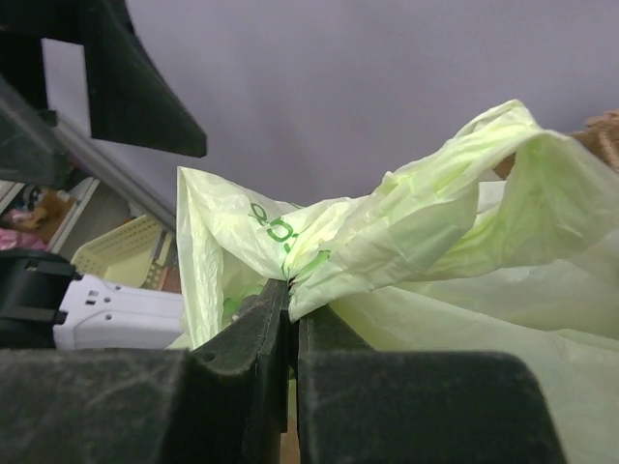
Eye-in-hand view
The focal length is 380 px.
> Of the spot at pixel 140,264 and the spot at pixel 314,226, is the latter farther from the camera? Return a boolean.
false
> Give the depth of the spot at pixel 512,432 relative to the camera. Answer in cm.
around 2.9 centimetres
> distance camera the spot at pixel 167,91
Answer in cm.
around 19.8 centimetres
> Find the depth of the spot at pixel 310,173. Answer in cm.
around 62.5 centimetres
